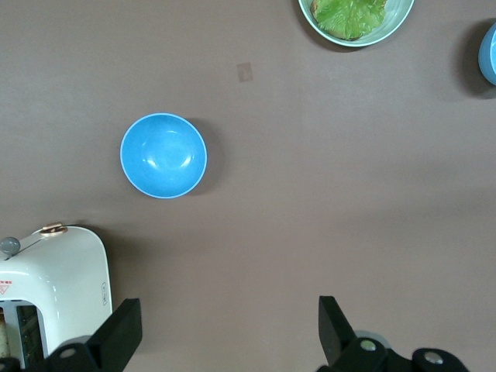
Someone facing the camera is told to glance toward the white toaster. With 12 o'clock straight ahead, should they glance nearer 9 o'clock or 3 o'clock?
3 o'clock
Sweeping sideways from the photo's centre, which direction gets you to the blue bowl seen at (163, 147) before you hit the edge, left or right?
left
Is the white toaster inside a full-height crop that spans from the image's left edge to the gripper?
yes
